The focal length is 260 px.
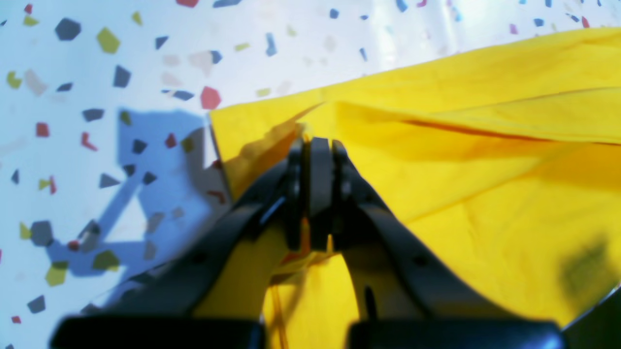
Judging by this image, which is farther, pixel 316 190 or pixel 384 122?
pixel 384 122

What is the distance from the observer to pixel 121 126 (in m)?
0.146

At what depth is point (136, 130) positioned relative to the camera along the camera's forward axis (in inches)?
5.81

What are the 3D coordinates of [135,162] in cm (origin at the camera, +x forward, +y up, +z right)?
(14.7, 0.9, -10.1)

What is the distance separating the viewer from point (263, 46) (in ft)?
0.530

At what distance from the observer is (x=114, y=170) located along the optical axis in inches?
5.72

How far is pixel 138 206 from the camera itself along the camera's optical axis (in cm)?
14.7

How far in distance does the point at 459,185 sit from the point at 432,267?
12.8 centimetres

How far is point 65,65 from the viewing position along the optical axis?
0.141 m

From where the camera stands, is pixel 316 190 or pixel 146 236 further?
pixel 146 236

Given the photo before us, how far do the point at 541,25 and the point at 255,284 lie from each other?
10.46 inches

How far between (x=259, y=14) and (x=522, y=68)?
0.186 metres

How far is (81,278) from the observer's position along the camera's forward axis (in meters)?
0.141

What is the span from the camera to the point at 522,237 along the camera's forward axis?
0.592 ft

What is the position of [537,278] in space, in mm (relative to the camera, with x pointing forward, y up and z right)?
(179, -70, 152)

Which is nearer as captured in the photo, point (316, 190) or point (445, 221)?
point (316, 190)

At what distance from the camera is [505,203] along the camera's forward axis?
0.181 m

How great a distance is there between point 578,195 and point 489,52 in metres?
0.122

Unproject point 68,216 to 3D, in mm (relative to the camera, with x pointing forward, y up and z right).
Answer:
(140, -21, -134)

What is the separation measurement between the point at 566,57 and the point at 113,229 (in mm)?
330

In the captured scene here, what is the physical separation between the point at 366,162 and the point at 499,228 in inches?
4.16
